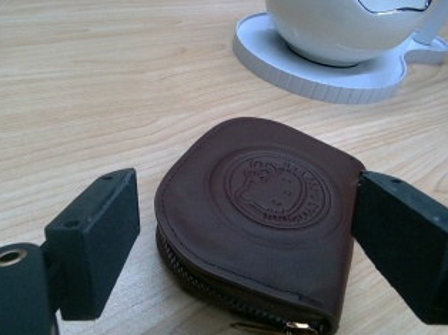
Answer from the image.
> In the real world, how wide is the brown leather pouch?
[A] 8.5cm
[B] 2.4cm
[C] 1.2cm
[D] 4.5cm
A
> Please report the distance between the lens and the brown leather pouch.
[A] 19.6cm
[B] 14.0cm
B
